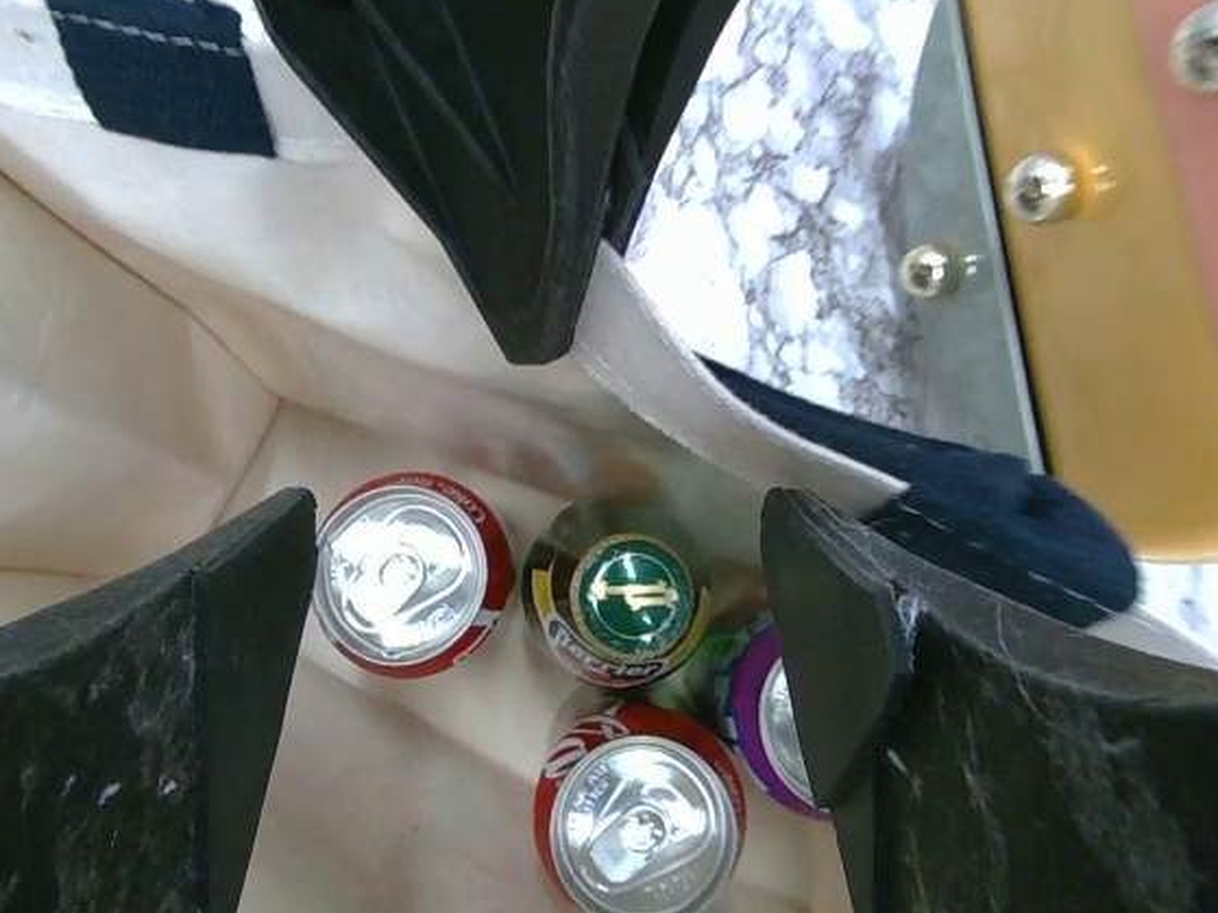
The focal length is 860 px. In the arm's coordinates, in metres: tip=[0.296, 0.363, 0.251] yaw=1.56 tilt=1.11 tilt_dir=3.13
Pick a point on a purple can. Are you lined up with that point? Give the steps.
Purple can: at (772, 709)
Spot straight below the gripper: (550, 543)
Gap right in the picture ~ 0.066 m
Gap up in the picture ~ -0.048 m
Picture right, in the arm's axes = (cos(yaw), sin(yaw)) = (cos(1.56), sin(1.56)) = (0.011, 1.000)
Picture up, in the arm's axes = (-sin(yaw), cos(yaw)) = (-1.000, 0.011)
Move = gap right * picture right + gap up * picture up = 0.066 * (0.011, 1.000) + (-0.048) * (-1.000, 0.011) = (0.049, 0.065) m
Goal = tip + move = (0.296, 0.363) + (0.049, 0.065) = (0.345, 0.428) m
Distance to move = sqrt(0.049**2 + 0.065**2) = 0.081 m
Lined up (within 0.02 m)? 0.081 >= 0.02, so no
